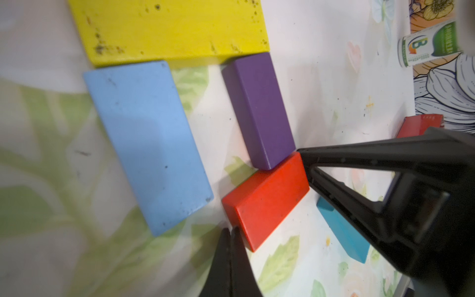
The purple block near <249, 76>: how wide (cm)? Approx. 3.1 centimetres
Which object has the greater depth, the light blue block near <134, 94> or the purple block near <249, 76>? The purple block
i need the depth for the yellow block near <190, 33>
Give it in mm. Approx. 75 millimetres
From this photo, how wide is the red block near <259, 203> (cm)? Approx. 3.2 centimetres
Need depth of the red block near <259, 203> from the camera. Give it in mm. Approx. 94 millimetres
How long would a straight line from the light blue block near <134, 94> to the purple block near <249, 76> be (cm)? Approx. 5.8 centimetres
